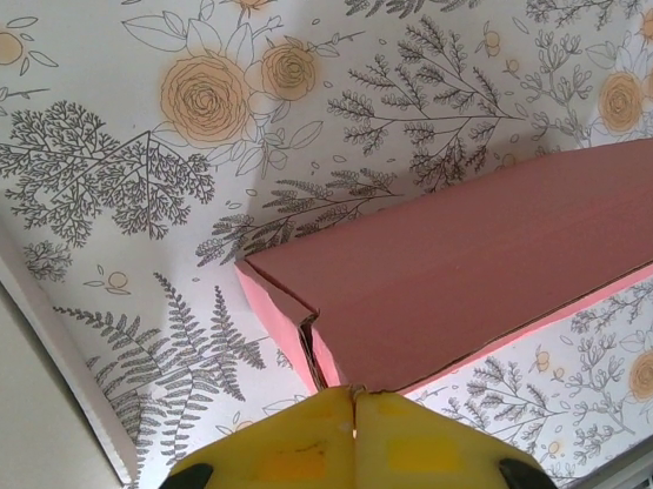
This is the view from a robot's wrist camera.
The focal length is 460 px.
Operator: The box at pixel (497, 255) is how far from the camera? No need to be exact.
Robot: The camera is 5 in from the box at pixel (497, 255).
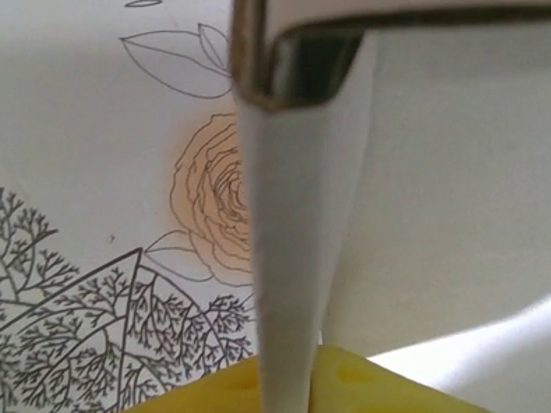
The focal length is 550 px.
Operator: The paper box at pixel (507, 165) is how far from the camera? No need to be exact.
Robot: The camera is 4 in from the paper box at pixel (507, 165).
